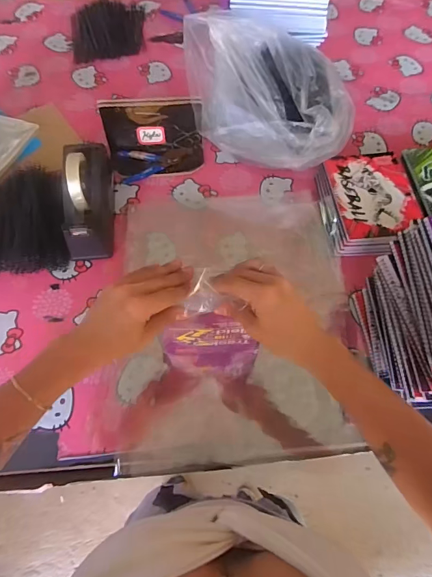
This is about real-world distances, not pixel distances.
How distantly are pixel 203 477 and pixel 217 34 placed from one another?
4.347 feet

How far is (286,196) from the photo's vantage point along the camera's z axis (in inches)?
31.25

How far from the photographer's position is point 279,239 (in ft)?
2.800

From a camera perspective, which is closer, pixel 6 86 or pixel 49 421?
pixel 49 421

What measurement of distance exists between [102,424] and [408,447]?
426 mm

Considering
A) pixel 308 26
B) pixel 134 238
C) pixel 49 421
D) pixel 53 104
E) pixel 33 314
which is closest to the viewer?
pixel 49 421

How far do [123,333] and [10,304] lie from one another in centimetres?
38.4

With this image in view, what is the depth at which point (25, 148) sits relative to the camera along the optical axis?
804mm

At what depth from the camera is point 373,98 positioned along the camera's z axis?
3.084 ft

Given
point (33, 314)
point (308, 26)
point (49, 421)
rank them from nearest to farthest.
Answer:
point (49, 421)
point (33, 314)
point (308, 26)

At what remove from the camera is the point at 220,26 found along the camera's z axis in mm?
667

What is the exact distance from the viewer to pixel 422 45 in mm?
1042

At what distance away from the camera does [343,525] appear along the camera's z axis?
1.305m

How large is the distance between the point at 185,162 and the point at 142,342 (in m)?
0.524

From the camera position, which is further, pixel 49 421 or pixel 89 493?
pixel 89 493

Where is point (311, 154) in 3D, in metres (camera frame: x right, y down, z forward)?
(0.176, -0.248, 0.707)

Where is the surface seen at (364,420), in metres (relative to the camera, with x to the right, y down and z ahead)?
(0.150, 0.133, 0.387)

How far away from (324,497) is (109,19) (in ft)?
5.370

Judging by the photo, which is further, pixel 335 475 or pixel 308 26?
pixel 335 475

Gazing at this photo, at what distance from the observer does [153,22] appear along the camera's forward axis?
1.050 meters

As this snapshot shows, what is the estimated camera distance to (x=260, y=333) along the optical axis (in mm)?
407

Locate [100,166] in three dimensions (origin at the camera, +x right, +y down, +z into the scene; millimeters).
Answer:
(-208, -220, 688)

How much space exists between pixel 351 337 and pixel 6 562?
4.707 ft
